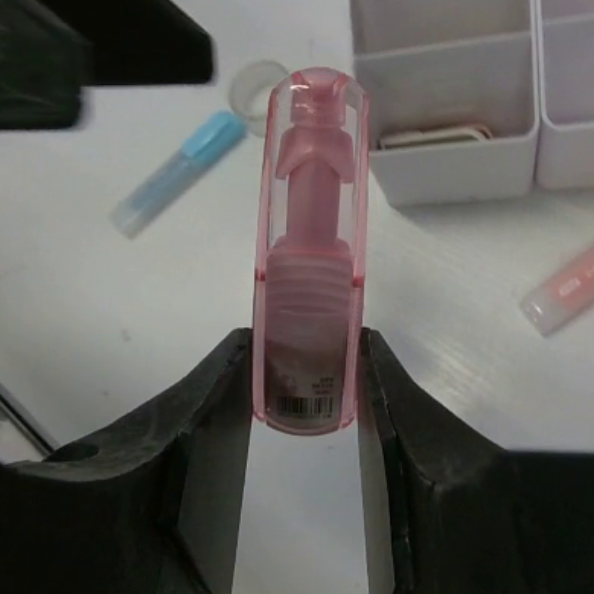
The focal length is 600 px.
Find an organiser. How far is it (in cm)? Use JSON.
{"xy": [587, 32], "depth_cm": 29.3}
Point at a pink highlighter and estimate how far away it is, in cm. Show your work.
Position in the image: (309, 264)
Endpoints: (302, 434), (319, 69)
Size in the image = √((319 − 302)² + (434 − 69)²) = 365 px
Actual size ≈ 8.0 cm
Distance from the camera = focal length × actual size ÷ size in the image = 600 × 8.0 ÷ 365 = 13.2 cm
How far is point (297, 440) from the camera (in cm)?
35.3
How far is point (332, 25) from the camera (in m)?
0.449
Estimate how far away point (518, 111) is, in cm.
35.0
